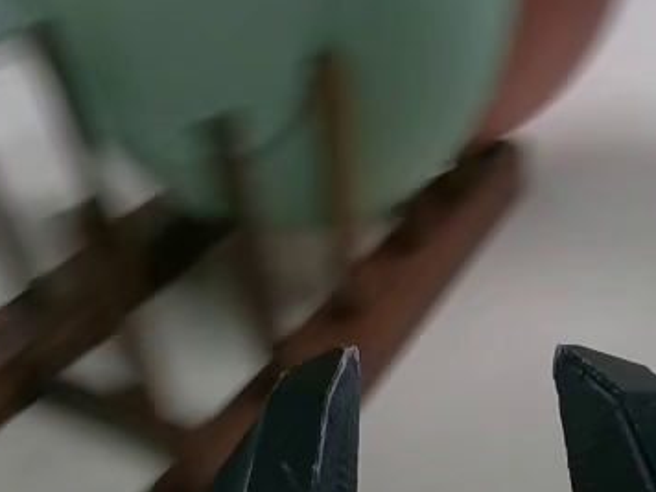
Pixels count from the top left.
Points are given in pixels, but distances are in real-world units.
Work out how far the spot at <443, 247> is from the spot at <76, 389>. roughly 4.9 in
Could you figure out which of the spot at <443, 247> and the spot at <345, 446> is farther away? the spot at <443, 247>
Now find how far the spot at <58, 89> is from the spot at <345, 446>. roughly 7.7 in
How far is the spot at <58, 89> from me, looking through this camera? roughly 9.6 in
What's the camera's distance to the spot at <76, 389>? roughly 8.8 in
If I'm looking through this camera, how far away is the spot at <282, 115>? roughly 7.9 in
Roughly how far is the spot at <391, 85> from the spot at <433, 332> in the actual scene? roughly 3.6 in
